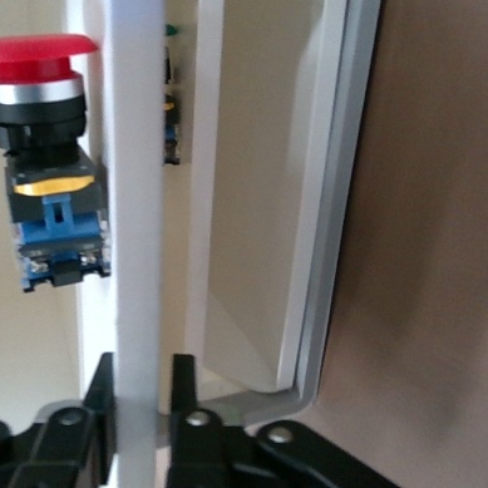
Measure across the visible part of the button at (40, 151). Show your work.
Actual size ≈ 8.0 cm
Opposite edges: (29, 38), (53, 285)
Size in pixels = √((53 − 29)² + (285 − 38)²) = 248 px
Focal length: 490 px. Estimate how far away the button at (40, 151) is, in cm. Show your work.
Distance from the camera = focal length × actual size ÷ size in pixels = 490 × 8.0 ÷ 248 = 15.8 cm
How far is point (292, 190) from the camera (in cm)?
28.4
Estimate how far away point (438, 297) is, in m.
0.220
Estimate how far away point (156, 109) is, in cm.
11.3
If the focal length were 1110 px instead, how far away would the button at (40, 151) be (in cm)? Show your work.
Distance from the camera = focal length × actual size ÷ size in pixels = 1110 × 8.0 ÷ 248 = 35.8 cm
